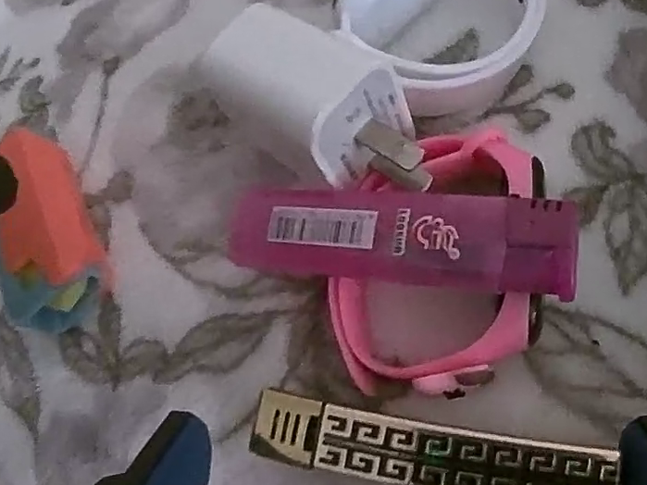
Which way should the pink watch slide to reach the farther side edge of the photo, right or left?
Left.

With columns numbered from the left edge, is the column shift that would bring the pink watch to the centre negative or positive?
Negative.

